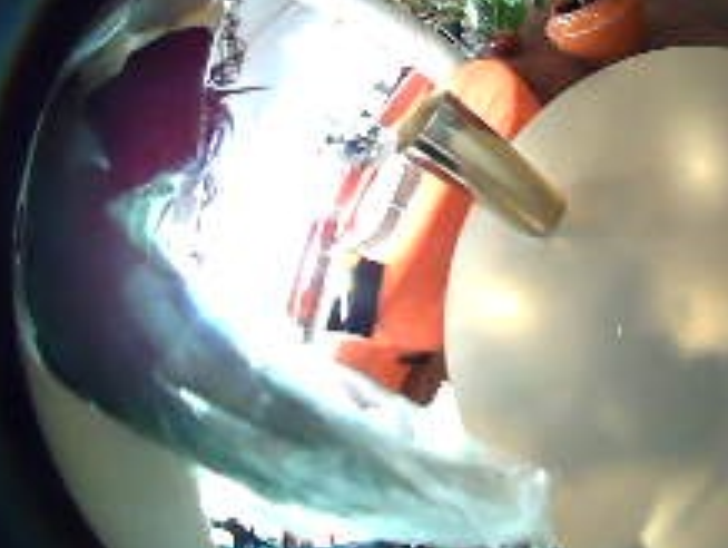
The surface at (435, 325) is farther from the camera than the surface at (559, 442) by 1.08m.
The real-world distance between the surface at (559, 442) and the surface at (465, 205) is approximately 0.93m.
Along the optical axis, the surface at (342, 299) is offset behind the surface at (465, 205) by 0.30m.
Between the surface at (322, 81) and the surface at (365, 272), the one that comes first in depth is the surface at (365, 272).
In camera coordinates, the surface at (328, 71) has a depth of 4.29m.
